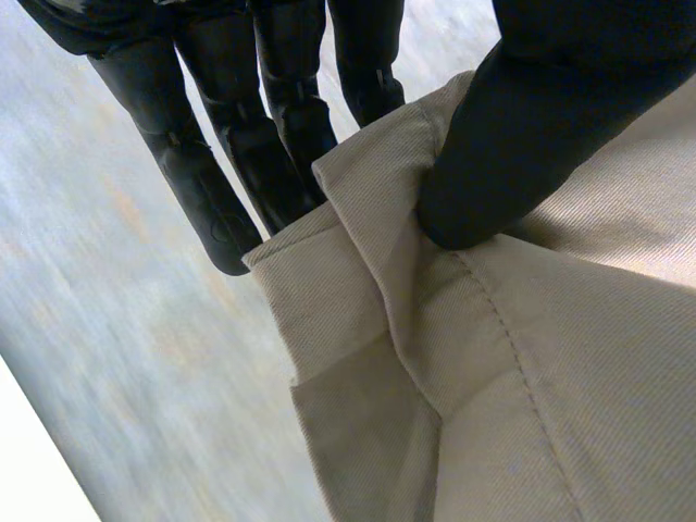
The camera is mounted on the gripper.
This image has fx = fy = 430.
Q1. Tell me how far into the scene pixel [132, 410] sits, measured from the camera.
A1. 0.532 meters.

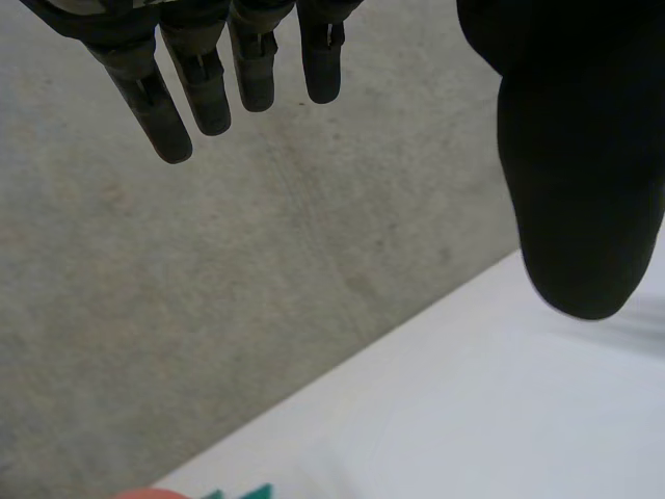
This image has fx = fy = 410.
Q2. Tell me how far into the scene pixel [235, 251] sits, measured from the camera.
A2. 0.650 meters.

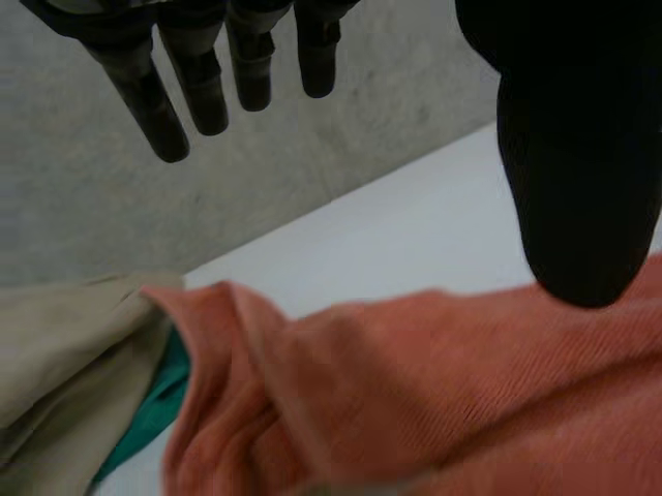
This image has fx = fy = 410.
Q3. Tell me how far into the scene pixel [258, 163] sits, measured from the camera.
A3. 0.649 meters.

